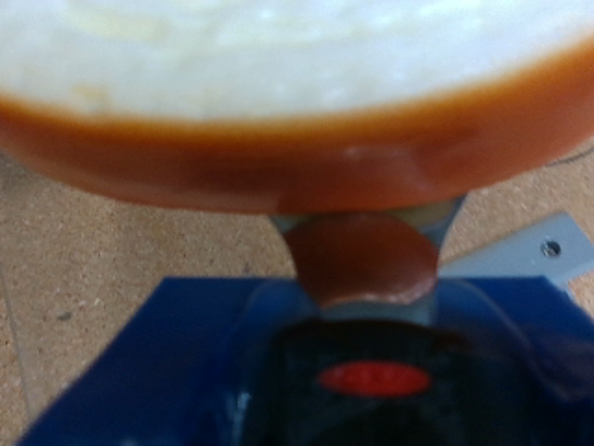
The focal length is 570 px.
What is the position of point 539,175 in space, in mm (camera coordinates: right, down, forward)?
(115, -23, 281)

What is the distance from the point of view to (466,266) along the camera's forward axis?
0.670ft

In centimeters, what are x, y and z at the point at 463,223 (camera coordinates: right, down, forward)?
(7.5, 0.1, 27.4)

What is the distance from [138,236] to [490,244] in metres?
0.171

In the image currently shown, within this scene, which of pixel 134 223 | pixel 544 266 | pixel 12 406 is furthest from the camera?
pixel 134 223

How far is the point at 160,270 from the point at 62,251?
2.08 inches

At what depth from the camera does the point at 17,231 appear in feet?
0.964

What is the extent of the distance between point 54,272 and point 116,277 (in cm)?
3.2

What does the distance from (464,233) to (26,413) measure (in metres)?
0.217

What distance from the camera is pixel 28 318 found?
0.274 meters

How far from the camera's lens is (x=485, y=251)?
0.207 meters

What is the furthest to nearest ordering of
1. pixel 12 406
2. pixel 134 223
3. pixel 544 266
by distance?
pixel 134 223, pixel 12 406, pixel 544 266

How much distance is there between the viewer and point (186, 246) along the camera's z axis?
282mm

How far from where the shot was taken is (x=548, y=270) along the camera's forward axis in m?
0.199

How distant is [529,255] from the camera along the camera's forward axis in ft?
0.663

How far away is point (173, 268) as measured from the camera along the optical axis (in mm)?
277

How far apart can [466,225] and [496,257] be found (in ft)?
0.235

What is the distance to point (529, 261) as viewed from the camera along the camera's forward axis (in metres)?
0.201

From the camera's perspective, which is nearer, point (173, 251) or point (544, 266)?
point (544, 266)

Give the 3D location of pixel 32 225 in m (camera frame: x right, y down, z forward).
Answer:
(-0.141, 0.002, 0.294)

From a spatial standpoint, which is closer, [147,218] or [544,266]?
[544,266]

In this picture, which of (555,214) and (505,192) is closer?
(555,214)

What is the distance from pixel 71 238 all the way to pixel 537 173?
235 mm
